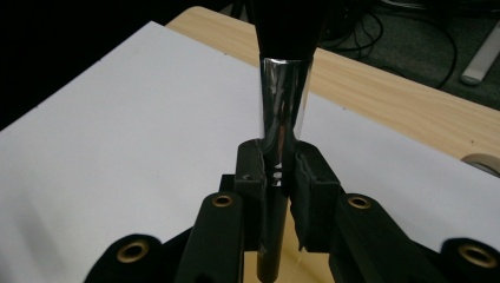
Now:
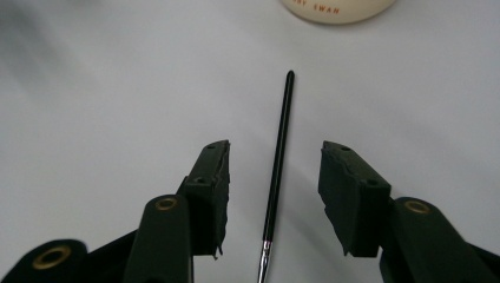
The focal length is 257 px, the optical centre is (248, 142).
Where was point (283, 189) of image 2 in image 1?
out of view
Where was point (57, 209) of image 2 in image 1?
out of view
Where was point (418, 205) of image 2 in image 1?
on the gripper
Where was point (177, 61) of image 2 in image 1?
out of view
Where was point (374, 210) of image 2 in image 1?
on the gripper
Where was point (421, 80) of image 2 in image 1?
out of view
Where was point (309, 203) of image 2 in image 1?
out of view
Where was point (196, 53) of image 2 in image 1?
out of view
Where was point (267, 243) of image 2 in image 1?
out of view
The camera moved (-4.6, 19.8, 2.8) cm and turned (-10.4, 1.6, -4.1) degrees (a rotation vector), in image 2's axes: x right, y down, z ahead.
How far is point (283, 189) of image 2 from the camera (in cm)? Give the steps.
Same point in image 1: out of view, so can't triangulate
Depth ≈ 14.9 cm
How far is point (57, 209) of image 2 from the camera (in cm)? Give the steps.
Same point in image 1: out of view, so can't triangulate
Depth ≈ 16.8 cm
